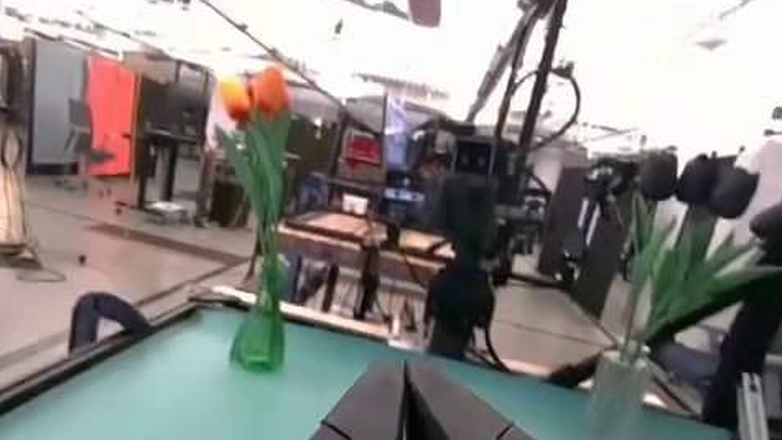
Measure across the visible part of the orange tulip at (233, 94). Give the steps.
Physical size: about 4.9 cm
Endpoints: (225, 78), (246, 120)
Size in pixels = sqrt((246 - 225)^2 + (120 - 78)^2) = 47 px
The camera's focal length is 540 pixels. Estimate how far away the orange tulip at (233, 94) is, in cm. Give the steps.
Distance = focal length * physical size / size in pixels = 540 * 4.9 / 47 = 56.3 cm
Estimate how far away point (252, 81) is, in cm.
55.7
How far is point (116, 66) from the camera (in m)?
4.883
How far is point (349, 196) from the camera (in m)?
3.141
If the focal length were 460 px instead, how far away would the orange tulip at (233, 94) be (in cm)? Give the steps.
Distance = focal length * physical size / size in pixels = 460 * 4.9 / 47 = 48.0 cm
